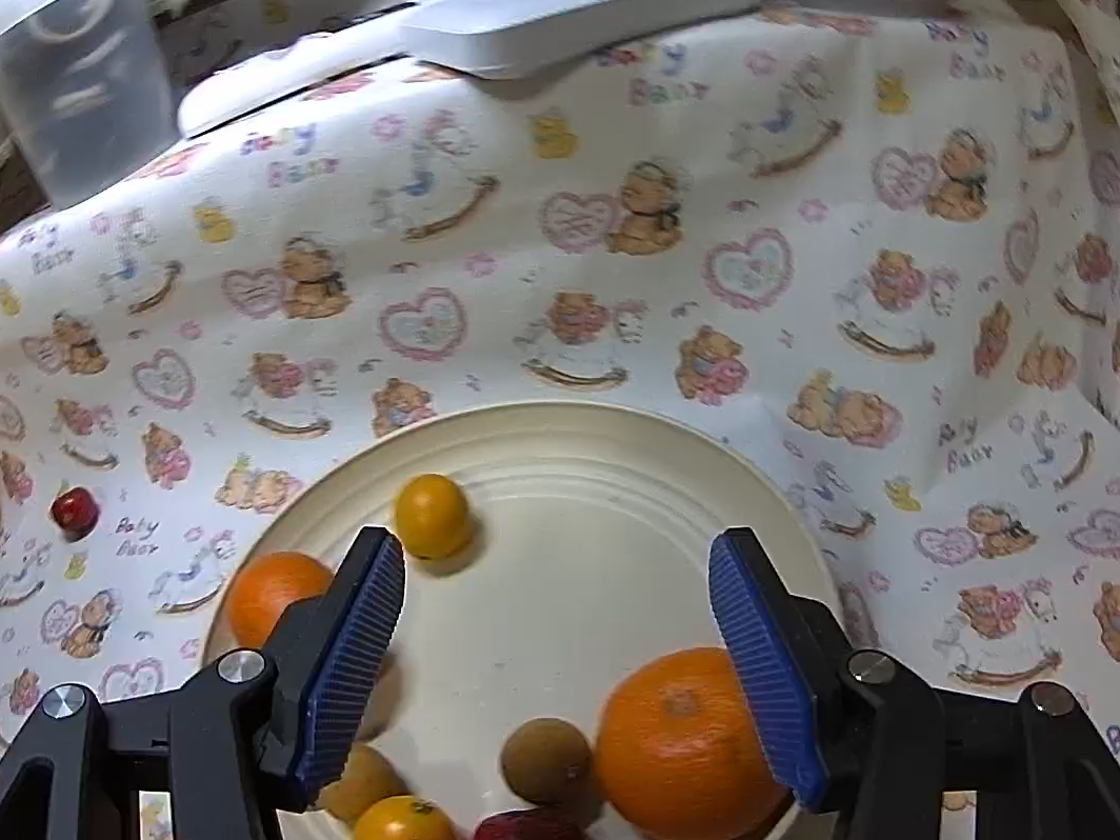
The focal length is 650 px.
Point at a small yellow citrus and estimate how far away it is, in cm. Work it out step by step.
Position in the image: (432, 516)
Edges: (421, 476), (441, 559)
Size in pixels = √((441 - 421)² + (559 - 476)²) = 85 px
Physical size ≈ 3.0 cm
Distance from the camera = focal length · physical size / size in pixels = 650 · 3.0 / 85 = 22.9 cm
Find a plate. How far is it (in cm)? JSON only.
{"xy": [588, 416], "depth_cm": 23.7}
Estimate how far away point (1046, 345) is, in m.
0.252
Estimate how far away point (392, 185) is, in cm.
21.8
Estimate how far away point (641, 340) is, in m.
0.263
